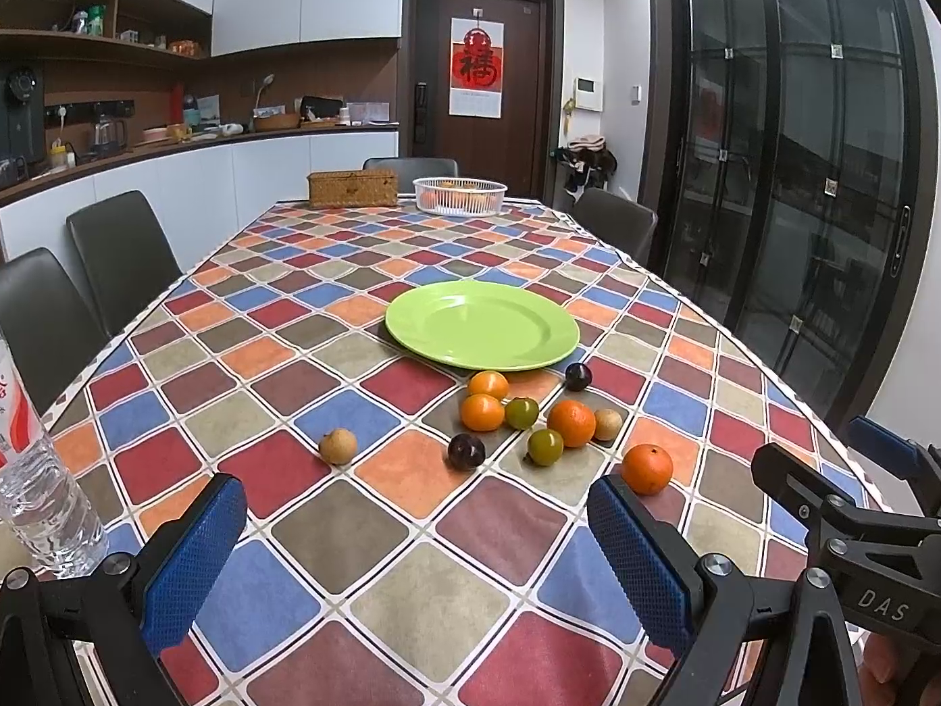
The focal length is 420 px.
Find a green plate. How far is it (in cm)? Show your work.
Pixel: (472, 325)
Opposite edges: (385, 316), (578, 335)
Size in the image = √((578 − 385)² + (335 − 316)²) = 194 px
Actual size ≈ 21.8 cm
Distance from the camera = focal length × actual size / size in the image = 420 × 21.8 / 194 = 47.2 cm
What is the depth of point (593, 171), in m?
2.024
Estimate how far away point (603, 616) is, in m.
0.188
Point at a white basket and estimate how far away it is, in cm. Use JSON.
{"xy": [449, 197], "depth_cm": 101.9}
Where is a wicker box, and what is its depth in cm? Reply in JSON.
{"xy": [371, 188], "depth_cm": 109.4}
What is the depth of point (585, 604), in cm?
19.6
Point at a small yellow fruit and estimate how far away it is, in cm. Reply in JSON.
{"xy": [340, 444], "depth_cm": 28.6}
